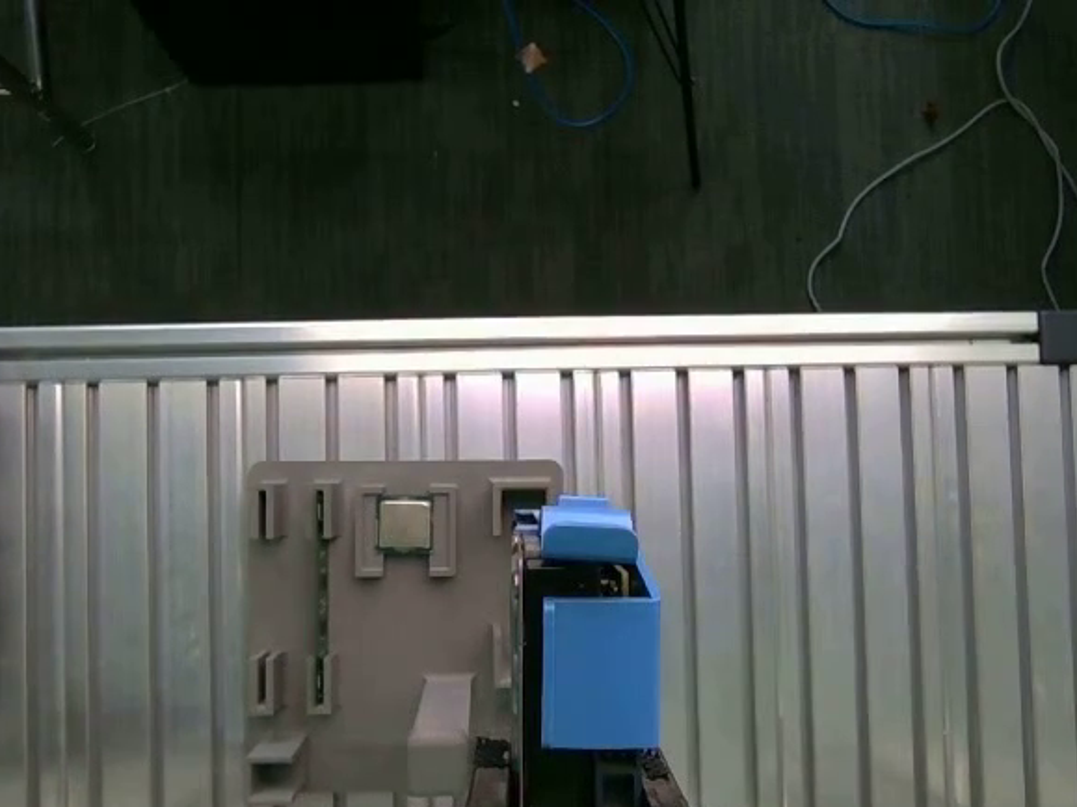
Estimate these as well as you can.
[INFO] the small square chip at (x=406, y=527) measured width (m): 0.033
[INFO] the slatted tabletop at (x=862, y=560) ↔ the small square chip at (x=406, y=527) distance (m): 0.313
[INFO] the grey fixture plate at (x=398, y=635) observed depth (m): 0.481
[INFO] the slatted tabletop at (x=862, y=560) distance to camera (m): 0.508
